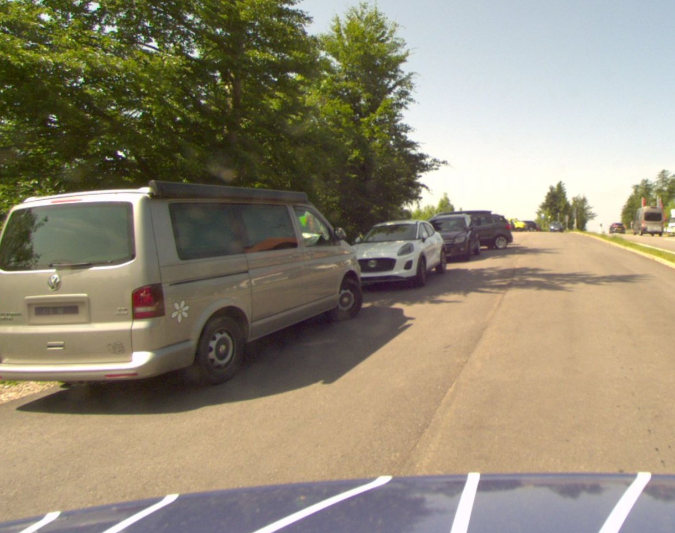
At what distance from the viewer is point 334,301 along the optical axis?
306 inches

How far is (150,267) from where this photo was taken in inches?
194

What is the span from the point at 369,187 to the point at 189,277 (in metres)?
13.1

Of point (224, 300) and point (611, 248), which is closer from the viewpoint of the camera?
point (224, 300)

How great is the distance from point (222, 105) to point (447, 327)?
25.5 ft

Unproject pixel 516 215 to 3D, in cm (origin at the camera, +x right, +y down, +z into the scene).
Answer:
(2311, -635, 6175)

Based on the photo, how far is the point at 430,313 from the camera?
884cm

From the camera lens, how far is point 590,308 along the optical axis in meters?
7.89

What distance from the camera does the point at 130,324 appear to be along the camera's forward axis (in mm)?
4851

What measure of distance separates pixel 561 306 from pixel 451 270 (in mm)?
7045

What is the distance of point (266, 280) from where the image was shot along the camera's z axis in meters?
6.22

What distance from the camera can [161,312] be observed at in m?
4.98

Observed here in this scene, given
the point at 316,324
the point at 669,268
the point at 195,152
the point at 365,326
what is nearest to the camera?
the point at 316,324

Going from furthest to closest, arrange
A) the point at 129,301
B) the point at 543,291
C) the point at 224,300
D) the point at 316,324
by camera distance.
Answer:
the point at 543,291
the point at 316,324
the point at 224,300
the point at 129,301

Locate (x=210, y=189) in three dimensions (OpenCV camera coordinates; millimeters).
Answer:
(-2326, -1535, 10838)

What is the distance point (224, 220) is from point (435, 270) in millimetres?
7614

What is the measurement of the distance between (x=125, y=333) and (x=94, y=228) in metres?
0.91

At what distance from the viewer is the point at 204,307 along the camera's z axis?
5.40 metres

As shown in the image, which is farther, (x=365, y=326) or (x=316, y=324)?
(x=365, y=326)

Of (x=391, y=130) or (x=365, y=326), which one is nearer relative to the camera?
(x=365, y=326)

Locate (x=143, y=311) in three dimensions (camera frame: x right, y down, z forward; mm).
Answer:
(-1505, 343, 4801)

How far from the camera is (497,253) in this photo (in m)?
20.1

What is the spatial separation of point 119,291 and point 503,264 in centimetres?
1262
